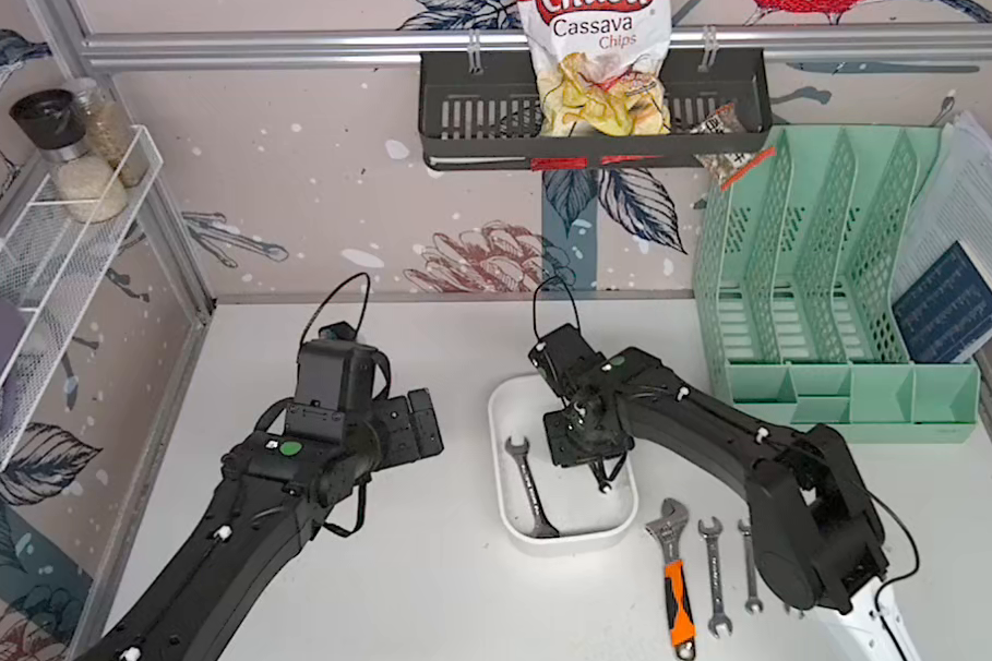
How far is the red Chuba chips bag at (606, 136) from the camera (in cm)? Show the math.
Real span ≈ 14.3 cm
Edge pixels: (544, 136), (669, 135)
Span in the image = √((669 − 544)² + (136 − 135)²) = 125 px
Focal length ≈ 790 px
Distance from the camera = focal length × real span ÷ span in the image = 790 × 14.3 ÷ 125 = 90.4 cm
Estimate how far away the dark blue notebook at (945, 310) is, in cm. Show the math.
Real span ≈ 12.5 cm
Edge pixels: (908, 344), (982, 276)
Span in the image = √((982 − 908)² + (344 − 276)²) = 100 px
Distance from the camera = focal length × real span ÷ span in the image = 790 × 12.5 ÷ 100 = 98.8 cm
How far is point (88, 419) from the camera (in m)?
1.00
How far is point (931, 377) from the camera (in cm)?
104.6
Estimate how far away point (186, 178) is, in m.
1.12
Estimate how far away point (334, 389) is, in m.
0.64
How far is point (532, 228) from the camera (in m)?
1.21
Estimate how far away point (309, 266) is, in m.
1.24
